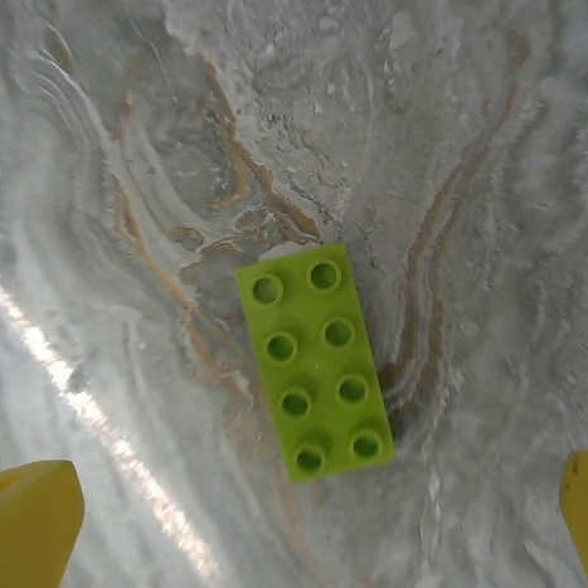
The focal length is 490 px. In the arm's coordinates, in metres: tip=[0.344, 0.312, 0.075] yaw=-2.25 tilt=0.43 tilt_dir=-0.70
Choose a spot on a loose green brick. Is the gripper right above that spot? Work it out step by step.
Loose green brick: at (314, 359)
Where the gripper would land: (318, 416)
Error right in the image ≈ 0.000 m
Error up in the image ≈ 0.016 m
Image right, in the arm's axes = (cos(yaw), sin(yaw)) = (cos(-2.25), sin(-2.25)) = (-0.628, -0.778)
Image up, in the arm's axes = (-sin(yaw), cos(yaw)) = (0.778, -0.628)
Move = error right × image right + error up × image up = 0.000 × (-0.628, -0.778) + 0.016 × (0.778, -0.628) = (0.012, -0.010) m
New position = tip + move = (0.344, 0.312) + (0.012, -0.010) = (0.356, 0.302) m
Distance to move = √(0.012² + (-0.010)²) = 0.016 m
Lined up (within 0.02 m)? 0.016 < 0.02, so yes
